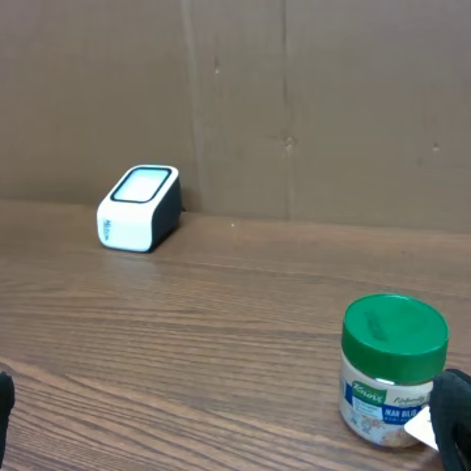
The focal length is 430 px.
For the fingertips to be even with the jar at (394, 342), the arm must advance 5.4 in.
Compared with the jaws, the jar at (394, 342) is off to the right.
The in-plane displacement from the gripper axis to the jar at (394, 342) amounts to 4.0 in right and 3.8 in down.
